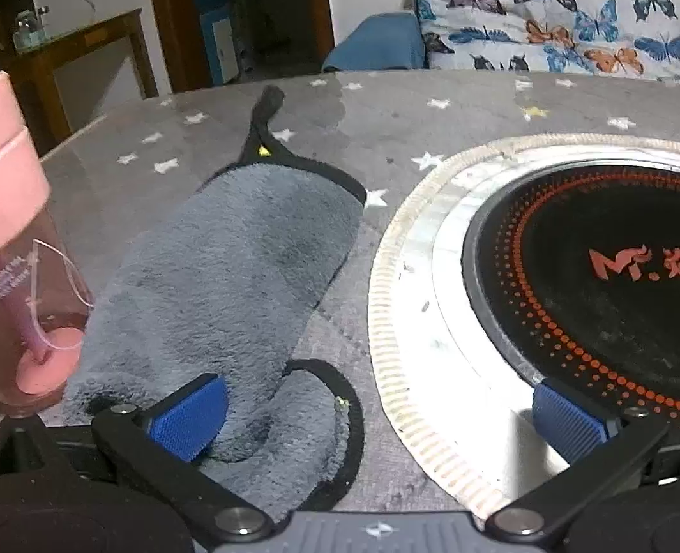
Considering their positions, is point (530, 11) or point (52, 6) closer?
point (530, 11)

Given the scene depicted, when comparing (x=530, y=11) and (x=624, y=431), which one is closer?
(x=624, y=431)

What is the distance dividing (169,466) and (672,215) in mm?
262

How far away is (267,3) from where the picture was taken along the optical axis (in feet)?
11.234

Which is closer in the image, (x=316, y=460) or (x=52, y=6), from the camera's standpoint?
(x=316, y=460)

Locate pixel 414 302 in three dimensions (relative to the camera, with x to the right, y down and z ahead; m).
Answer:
(0.030, 0.011, 0.193)

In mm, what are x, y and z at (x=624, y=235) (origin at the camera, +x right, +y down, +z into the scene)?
(142, -21, 207)

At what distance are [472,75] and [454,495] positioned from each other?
0.412 metres

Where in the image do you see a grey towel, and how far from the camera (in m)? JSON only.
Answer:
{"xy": [226, 285], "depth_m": 0.158}

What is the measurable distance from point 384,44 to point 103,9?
1.579 metres

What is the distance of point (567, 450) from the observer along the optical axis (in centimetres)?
10.1

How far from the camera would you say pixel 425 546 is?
52 mm

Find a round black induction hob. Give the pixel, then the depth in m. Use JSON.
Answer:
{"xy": [660, 285], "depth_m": 0.176}

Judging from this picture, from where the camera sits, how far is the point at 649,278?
180 millimetres

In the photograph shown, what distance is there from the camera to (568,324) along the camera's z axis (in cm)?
17.0

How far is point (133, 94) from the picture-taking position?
6.844 ft

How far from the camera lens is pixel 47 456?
0.066 meters

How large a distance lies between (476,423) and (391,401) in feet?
0.096

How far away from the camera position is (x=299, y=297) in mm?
178
